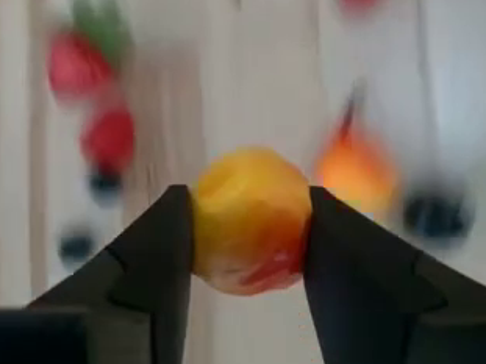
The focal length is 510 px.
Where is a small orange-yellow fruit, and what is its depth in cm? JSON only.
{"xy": [252, 206], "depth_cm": 9.9}
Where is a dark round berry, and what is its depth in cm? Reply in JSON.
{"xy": [436, 213], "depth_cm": 19.3}
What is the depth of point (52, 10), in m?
0.24
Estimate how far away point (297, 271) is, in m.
0.10
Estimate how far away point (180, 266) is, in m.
0.08
